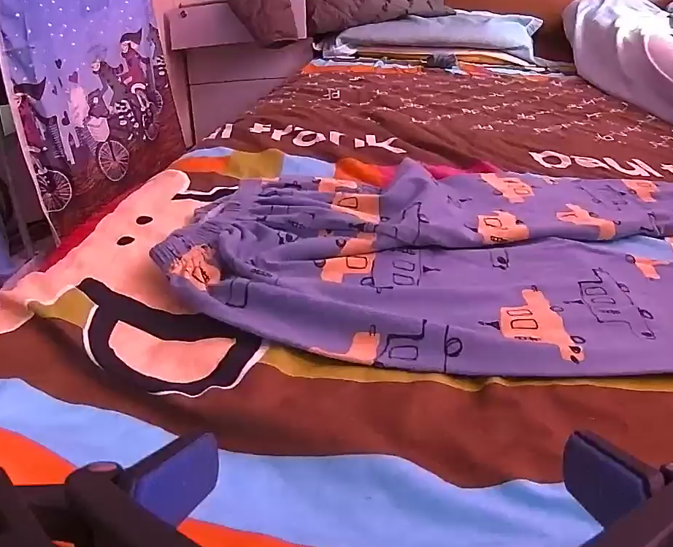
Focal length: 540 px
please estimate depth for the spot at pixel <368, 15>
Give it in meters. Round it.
It's 1.46 m away.

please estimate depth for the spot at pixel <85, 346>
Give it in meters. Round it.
It's 0.28 m away.

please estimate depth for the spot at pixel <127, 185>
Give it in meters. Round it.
It's 1.11 m away.

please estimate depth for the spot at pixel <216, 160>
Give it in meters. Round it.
It's 0.61 m away.

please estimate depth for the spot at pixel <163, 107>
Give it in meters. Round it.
It's 1.26 m away.

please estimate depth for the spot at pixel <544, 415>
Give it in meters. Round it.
It's 0.24 m away.

